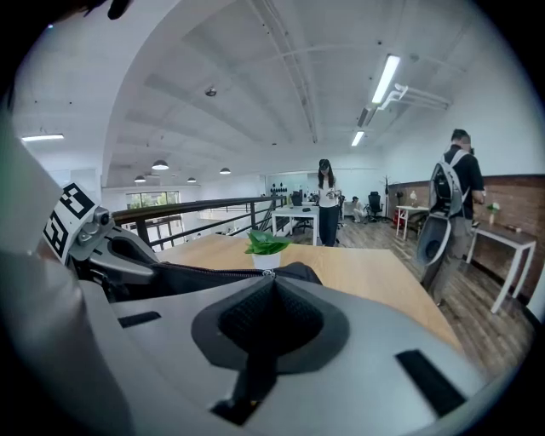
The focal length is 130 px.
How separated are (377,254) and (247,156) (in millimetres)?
6428

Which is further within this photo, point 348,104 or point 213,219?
point 213,219

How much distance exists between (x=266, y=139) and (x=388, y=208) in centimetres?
549.8

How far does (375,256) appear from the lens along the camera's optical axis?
47.8 cm

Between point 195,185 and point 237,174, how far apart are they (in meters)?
2.358

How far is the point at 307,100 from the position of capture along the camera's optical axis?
2.458 metres

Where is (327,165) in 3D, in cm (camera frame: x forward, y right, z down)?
(192.7, 87.5, -80.2)

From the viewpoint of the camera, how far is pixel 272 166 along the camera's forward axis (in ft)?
19.563

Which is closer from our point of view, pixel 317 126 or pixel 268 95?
pixel 268 95

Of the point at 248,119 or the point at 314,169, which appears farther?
the point at 314,169

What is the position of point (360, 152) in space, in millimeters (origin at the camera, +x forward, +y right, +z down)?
(4415, 3592, -2565)

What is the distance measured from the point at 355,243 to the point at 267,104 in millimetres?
4226

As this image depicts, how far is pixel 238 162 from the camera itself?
596.1 cm

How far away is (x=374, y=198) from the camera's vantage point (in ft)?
13.750

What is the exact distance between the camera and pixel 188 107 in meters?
2.541

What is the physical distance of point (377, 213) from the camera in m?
4.278

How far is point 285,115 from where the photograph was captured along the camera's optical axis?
3.487 m
